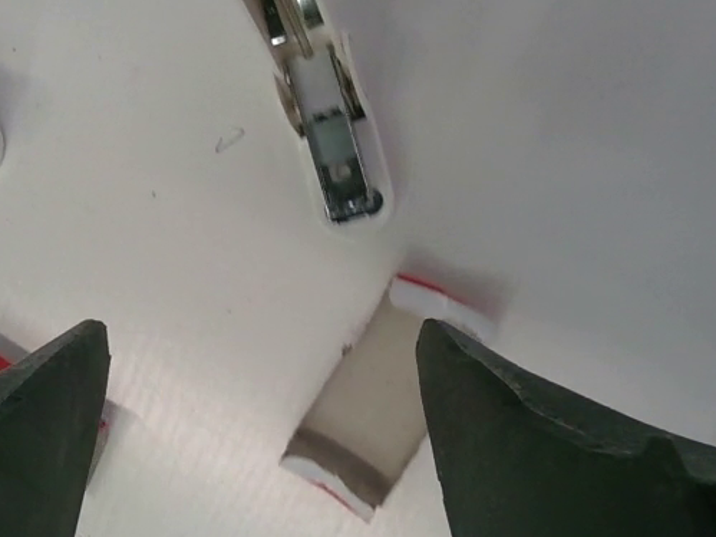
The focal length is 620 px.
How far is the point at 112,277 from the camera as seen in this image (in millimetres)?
229

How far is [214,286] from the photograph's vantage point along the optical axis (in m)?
0.223

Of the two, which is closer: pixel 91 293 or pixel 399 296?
pixel 399 296

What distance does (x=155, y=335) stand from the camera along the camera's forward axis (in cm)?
22.8

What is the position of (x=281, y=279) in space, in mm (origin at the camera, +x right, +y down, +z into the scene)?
(-28, 4, 219)

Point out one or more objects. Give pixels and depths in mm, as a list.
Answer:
- stapler (319, 117): 194 mm
- staples (363, 407): 217 mm

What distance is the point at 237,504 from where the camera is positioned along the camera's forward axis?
0.750 ft

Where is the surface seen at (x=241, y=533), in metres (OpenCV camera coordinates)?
(-0.044, 0.100, 0.229)

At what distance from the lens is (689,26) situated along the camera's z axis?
19.6cm

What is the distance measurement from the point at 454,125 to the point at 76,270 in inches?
5.95

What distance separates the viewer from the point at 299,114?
0.196 meters

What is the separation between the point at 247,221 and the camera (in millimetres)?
219

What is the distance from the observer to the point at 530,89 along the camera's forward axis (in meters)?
0.203

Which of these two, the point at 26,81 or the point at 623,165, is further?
the point at 26,81

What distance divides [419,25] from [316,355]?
117 millimetres

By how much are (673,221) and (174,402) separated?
17.9cm

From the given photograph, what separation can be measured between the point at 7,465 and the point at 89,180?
0.541 feet

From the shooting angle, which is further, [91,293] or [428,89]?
[91,293]
